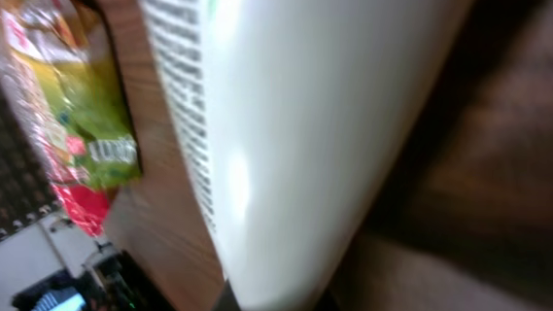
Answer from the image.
I need the actual distance from the surface at x=492, y=129 to the surface at x=3, y=162, not the on-screen one. Approximately 25.5 inches.
between the surface at x=3, y=162 and the surface at x=267, y=259 which is further from camera The surface at x=3, y=162.
What is the true 3D distance from the surface at x=138, y=204 to the surface at x=480, y=166? Approximately 12.5 inches.
Depth estimate for the surface at x=480, y=166, please. Approximately 2.6 inches.
